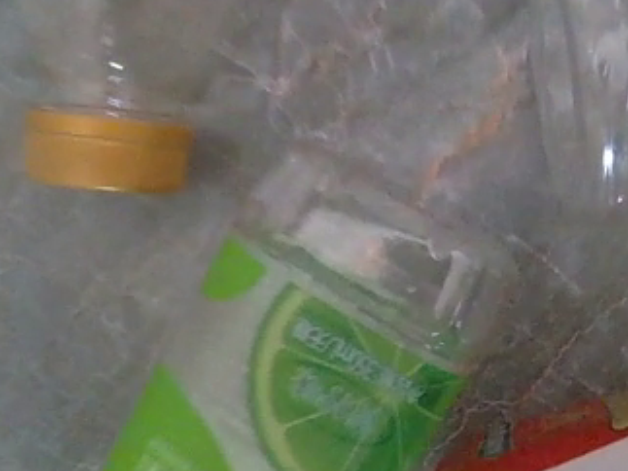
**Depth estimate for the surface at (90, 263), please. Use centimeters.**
21.5 centimeters

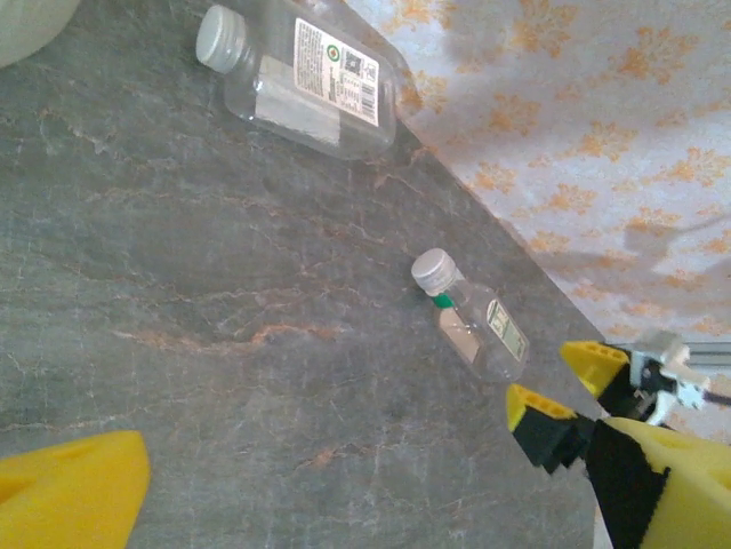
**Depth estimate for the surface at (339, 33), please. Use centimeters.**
35.8 centimeters

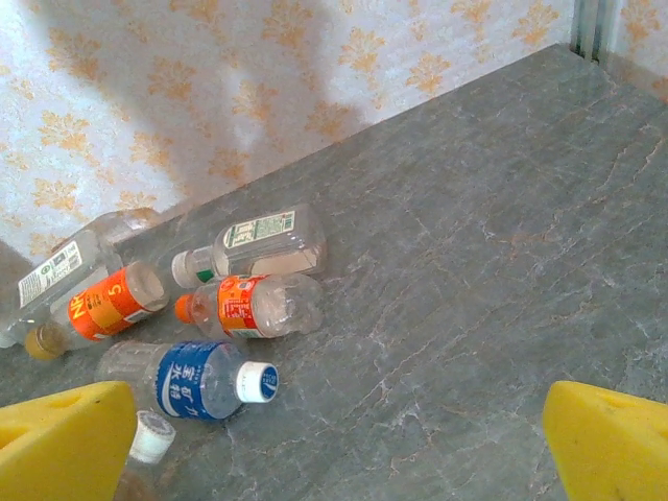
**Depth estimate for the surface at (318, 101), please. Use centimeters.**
51.4 centimeters

